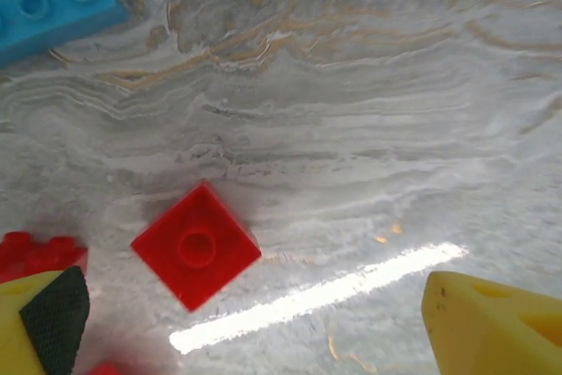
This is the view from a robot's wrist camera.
Do you think the single-stud red brick near x=196, y=245 is too wide for the gripper fingers if they open to 80 mm?
no

Should the single-stud red brick near x=196, y=245 go left or right if it is to be horizontally centred in this photo?
right

